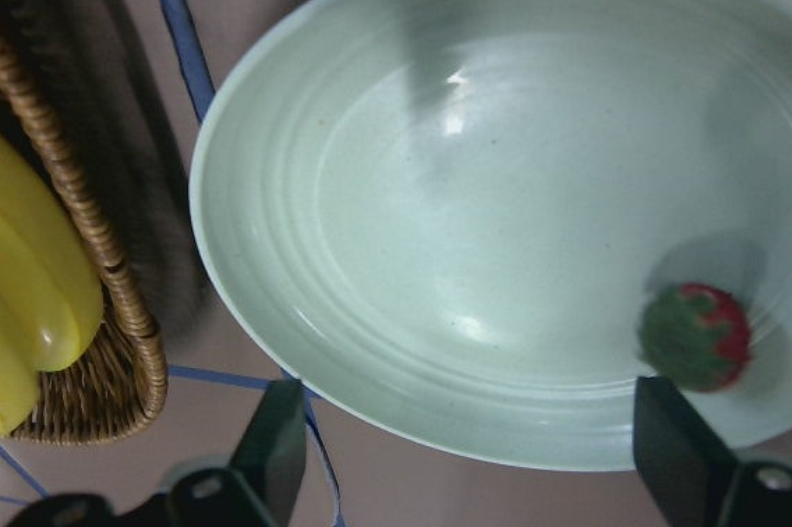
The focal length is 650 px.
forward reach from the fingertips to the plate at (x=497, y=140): 0.027 metres
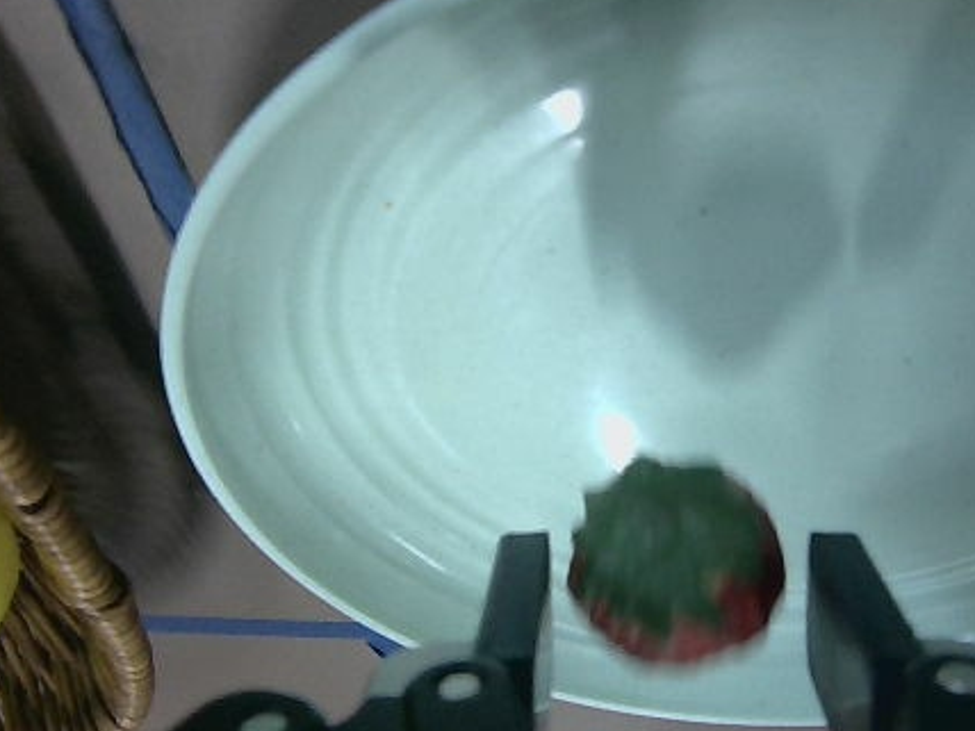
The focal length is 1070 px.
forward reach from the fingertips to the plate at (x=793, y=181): 0.007 metres
